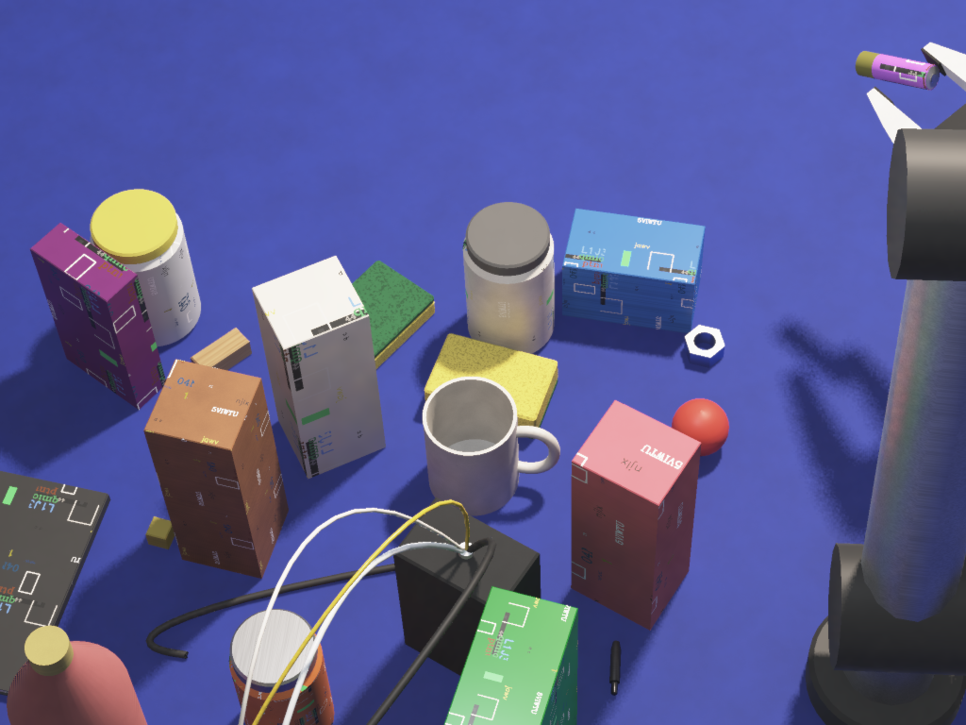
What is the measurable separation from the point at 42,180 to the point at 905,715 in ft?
3.195

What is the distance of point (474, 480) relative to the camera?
1788 millimetres

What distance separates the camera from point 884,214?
2.011 metres

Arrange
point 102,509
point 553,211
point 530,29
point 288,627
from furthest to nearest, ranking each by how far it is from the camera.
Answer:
point 530,29 → point 553,211 → point 102,509 → point 288,627

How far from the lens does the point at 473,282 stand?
185.4cm

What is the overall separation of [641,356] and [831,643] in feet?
1.251

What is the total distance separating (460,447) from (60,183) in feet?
1.657

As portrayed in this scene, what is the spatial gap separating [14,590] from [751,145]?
82.0cm

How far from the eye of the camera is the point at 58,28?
218.6 centimetres

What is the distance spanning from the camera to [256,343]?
1.948 meters

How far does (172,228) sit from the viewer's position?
1852 millimetres

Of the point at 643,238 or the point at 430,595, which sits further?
the point at 643,238

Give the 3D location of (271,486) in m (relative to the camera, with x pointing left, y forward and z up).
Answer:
(0.177, 1.772, -0.104)

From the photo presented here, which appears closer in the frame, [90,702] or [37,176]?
[90,702]

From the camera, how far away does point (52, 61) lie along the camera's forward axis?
215.9 centimetres

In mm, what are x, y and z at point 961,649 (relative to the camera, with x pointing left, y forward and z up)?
(-359, 1584, -215)

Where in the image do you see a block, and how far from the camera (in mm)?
(160, 532), 1814 mm

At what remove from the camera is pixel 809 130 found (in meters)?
2.074
